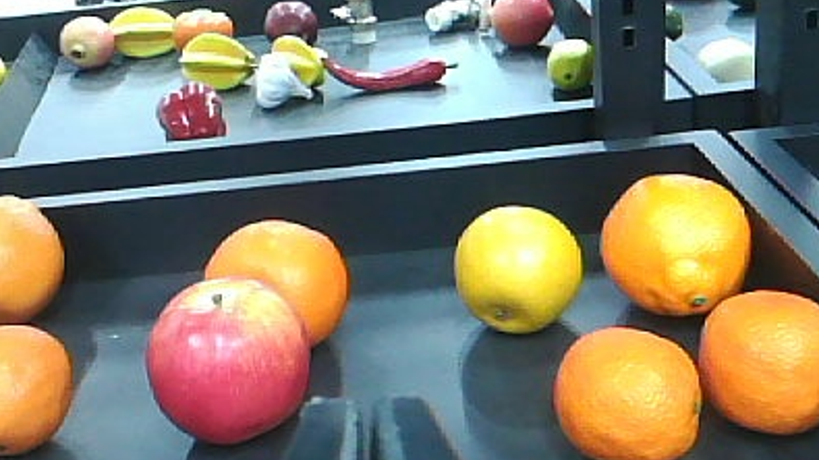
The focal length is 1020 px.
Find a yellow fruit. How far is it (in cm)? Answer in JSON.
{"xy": [517, 255], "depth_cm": 64.7}
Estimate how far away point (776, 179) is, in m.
0.710
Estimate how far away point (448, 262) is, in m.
0.804
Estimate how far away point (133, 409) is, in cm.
65.7
